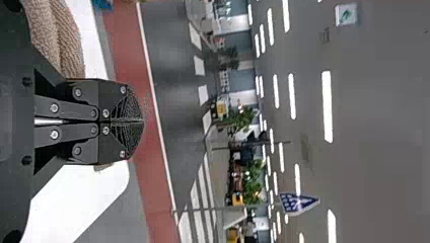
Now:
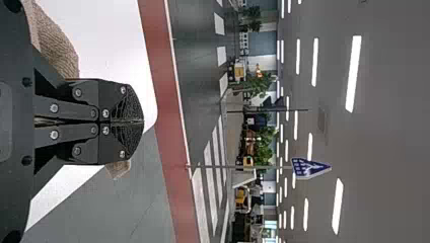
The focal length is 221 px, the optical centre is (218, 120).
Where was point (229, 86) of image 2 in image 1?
[213, 123]
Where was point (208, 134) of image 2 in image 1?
[194, 173]
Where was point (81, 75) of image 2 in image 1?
hidden
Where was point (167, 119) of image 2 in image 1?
[150, 162]
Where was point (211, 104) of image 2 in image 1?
[195, 142]
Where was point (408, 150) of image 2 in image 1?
[389, 177]
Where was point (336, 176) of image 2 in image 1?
[326, 208]
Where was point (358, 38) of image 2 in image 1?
[327, 74]
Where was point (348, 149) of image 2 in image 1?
[334, 178]
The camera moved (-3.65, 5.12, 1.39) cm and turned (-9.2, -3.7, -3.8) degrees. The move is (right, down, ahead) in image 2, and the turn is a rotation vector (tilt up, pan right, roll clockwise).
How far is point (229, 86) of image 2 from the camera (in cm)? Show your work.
In image 1: (213, 123)
Lens distortion: small
Corrected for the turn = (213, 123) rotated by (9.2, 3.7, 3.8) degrees = (228, 87)
Shift in x = 228 − 229 = -1 px, too small to triangulate
Estimated depth ≈ 841.6 cm
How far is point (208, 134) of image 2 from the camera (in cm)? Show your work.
In image 1: (194, 173)
Lens distortion: small
Corrected for the turn = (194, 173) rotated by (9.2, 3.7, 3.8) degrees = (207, 135)
Shift in x = 207 − 208 = -1 px, too small to triangulate
Estimated depth ≈ 482.7 cm
